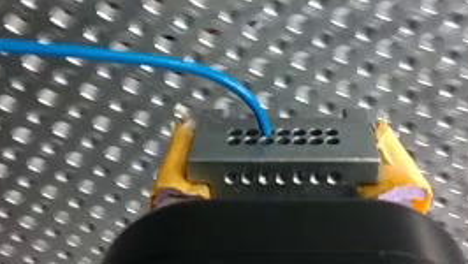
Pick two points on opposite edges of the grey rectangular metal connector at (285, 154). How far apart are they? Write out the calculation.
Real span ≈ 4.0 cm
Endpoints: (190, 154), (377, 154)
Apparent span = 377 - 190 = 187 px
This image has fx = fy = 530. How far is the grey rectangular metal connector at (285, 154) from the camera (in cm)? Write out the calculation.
Depth = focal length · real span / apparent span = 530 · 4.0 / 187 = 11.3 cm
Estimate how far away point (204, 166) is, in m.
0.112
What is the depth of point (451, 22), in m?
0.243
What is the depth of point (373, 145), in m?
0.116
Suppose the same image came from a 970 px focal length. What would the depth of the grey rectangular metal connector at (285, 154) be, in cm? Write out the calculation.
Depth = focal length · real span / apparent span = 970 · 4.0 / 187 = 20.7 cm
